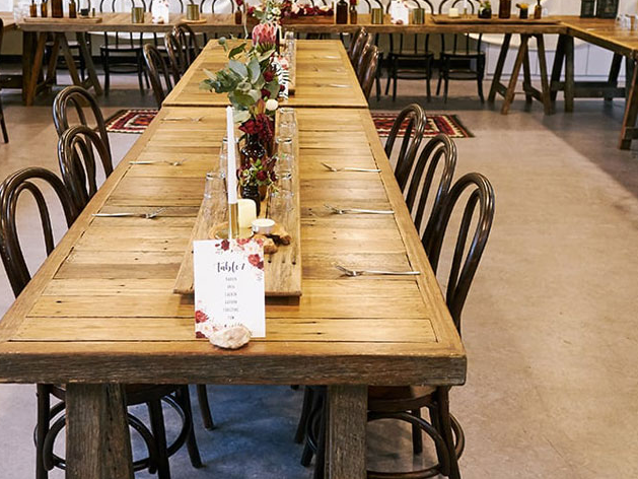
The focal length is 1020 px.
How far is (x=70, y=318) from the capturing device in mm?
1737

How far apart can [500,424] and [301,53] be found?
11.0 feet

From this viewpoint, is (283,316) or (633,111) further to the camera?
(633,111)

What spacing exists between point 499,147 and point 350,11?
1.81 meters

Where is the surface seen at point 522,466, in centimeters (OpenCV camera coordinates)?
(49, 55, 248)

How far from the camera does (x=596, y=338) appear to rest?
3252 millimetres

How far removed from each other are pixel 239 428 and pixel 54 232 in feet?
6.25

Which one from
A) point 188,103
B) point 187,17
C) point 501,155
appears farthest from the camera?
point 187,17

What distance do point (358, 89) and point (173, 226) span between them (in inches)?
83.6

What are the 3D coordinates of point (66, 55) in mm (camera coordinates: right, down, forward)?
(-1779, -1296, 7059)

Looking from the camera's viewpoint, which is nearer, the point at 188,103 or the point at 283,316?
the point at 283,316

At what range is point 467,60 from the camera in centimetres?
726

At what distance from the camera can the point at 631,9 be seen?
8560 millimetres

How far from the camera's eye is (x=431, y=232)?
2322mm

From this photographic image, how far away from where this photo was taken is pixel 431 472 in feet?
6.77

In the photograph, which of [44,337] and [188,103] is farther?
[188,103]

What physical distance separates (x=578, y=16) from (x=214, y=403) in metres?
5.82

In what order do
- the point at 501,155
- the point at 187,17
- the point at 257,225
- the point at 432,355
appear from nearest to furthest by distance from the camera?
the point at 432,355
the point at 257,225
the point at 501,155
the point at 187,17

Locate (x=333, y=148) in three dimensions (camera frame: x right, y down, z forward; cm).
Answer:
(4, -28, 312)

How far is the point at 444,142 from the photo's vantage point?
2.58m

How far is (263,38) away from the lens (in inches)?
108

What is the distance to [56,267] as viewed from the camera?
1.97 m

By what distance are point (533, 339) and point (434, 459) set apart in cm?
85
